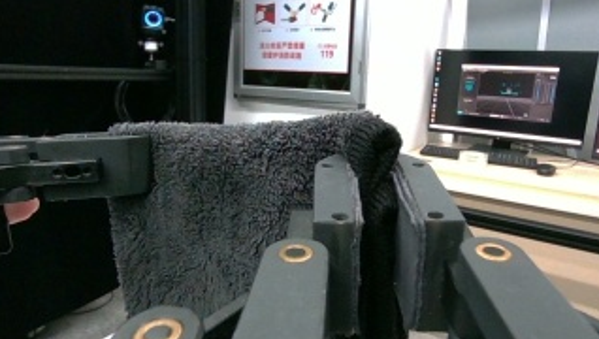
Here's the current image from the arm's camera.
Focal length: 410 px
Measured from the camera, the point at 234,230 is 0.14 m away.
The point at 100,89 has a depth from the camera of 1.47 m.
Of the point at 513,59 and the point at 336,125, the lower depth value goes to the point at 336,125.
In the depth comparison of the point at 445,106 and the point at 223,221, the closer one is the point at 223,221.
The straight-line distance between the point at 445,106 and the point at 223,221 is 1.76 m.
The z-distance from the camera to the point at 338,36 is 1.50 m.
